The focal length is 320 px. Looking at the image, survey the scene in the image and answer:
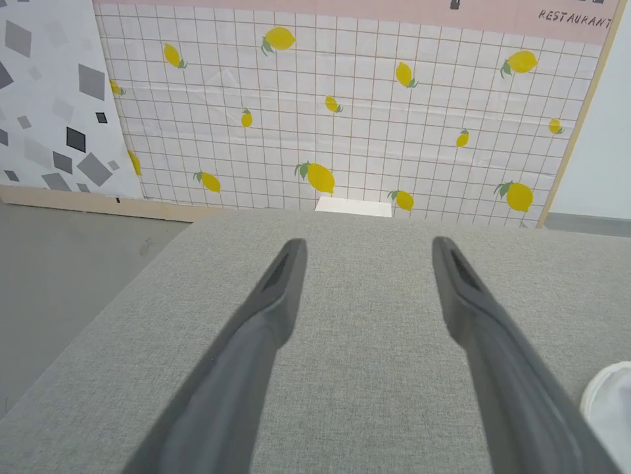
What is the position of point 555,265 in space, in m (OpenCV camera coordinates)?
(0.265, 0.032, 0.326)

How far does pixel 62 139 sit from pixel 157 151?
11.24 inches

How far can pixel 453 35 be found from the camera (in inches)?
26.38

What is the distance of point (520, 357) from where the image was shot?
2.45 inches

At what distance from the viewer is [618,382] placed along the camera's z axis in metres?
0.207

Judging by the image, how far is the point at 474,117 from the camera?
750 mm

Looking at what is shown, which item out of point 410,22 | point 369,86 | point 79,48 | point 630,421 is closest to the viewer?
point 630,421

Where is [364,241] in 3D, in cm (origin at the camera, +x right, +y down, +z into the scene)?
(5.8, 0.5, 37.4)

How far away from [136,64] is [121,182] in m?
0.356

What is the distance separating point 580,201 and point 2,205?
6.422ft

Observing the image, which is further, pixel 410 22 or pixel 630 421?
pixel 410 22

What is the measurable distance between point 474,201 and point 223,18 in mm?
785

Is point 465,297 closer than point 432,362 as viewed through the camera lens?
Yes

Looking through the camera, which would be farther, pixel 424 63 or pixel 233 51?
pixel 233 51

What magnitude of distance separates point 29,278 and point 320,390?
3.152 feet

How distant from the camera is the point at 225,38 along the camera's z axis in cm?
76.6

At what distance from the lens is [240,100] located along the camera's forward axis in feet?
2.746

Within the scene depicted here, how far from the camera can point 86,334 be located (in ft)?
0.989

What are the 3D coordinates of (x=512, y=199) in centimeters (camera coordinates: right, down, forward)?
(55.2, -10.6, 84.0)

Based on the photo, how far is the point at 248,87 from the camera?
81.7cm

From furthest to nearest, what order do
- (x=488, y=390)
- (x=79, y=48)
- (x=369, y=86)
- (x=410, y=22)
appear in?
(x=79, y=48), (x=369, y=86), (x=410, y=22), (x=488, y=390)

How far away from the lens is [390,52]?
71.4 cm

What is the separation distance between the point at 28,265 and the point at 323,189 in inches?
31.48
